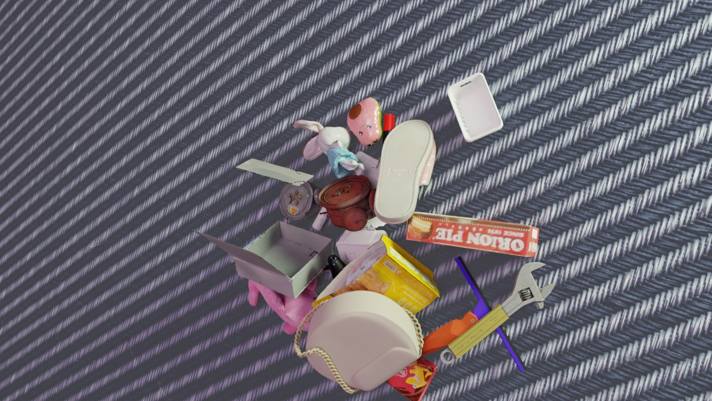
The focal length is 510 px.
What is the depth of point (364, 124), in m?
1.140
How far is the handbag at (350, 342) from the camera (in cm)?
102.0
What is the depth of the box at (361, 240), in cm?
113.4
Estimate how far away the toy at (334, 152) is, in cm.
116.4
